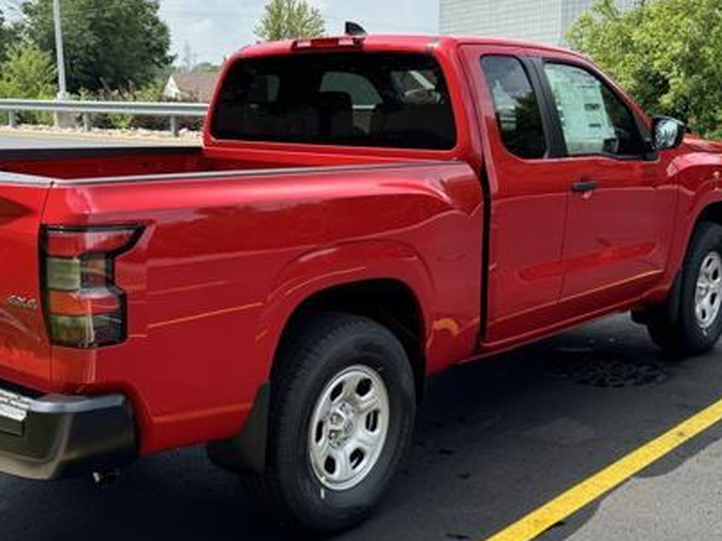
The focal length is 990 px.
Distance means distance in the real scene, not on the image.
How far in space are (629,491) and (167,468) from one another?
1993 millimetres

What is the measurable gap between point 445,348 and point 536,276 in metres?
0.74

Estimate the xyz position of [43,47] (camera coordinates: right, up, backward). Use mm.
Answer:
(-19966, 14073, -60841)

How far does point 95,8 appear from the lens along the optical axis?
207 feet

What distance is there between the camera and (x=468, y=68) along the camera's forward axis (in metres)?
4.35

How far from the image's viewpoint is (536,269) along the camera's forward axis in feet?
15.2

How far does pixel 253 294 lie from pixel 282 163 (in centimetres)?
189

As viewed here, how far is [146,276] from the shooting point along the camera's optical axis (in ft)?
9.35

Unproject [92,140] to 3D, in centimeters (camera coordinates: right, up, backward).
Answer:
(-621, 301, -2243)

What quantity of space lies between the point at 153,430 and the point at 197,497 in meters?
1.21

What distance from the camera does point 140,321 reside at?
2.86 metres

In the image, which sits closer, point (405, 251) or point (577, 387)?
point (405, 251)

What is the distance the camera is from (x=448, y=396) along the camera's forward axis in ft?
17.9

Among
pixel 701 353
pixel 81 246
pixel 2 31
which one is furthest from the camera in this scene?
pixel 2 31

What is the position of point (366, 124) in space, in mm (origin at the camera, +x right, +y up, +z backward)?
(24, 691, -4692)

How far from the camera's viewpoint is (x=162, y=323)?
9.57 ft

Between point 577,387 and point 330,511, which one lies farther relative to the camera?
point 577,387

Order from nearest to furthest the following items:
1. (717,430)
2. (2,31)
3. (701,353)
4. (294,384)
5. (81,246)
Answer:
(81,246) < (294,384) < (717,430) < (701,353) < (2,31)

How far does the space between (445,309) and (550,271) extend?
0.87 meters

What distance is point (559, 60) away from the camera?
5043 millimetres

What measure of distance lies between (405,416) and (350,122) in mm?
1537

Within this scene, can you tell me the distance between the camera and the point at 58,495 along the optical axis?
4082 millimetres

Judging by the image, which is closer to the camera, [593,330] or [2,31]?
[593,330]
